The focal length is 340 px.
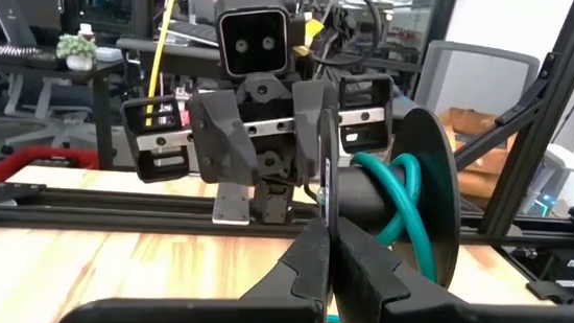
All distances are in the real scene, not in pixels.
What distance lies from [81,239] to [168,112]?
28.7 cm

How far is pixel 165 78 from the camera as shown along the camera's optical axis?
830mm

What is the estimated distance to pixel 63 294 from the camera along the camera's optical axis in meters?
0.334

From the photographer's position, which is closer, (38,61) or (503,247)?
(503,247)

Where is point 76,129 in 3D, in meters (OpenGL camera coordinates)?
(-1.525, 0.234, -2.457)

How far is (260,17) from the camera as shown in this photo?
223 mm

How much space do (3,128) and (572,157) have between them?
361.1 centimetres

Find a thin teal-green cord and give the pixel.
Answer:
[400, 199]

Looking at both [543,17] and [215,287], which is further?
[543,17]

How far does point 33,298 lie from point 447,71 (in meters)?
1.554

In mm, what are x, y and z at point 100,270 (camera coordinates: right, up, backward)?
(-208, -121, -372)

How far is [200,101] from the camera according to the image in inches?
8.19

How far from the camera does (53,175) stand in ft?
1.796

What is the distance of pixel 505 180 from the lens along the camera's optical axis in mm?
502

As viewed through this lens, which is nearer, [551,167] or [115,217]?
[115,217]

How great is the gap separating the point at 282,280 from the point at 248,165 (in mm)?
102

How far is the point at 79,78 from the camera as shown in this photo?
150.3 cm

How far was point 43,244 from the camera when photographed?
399 millimetres
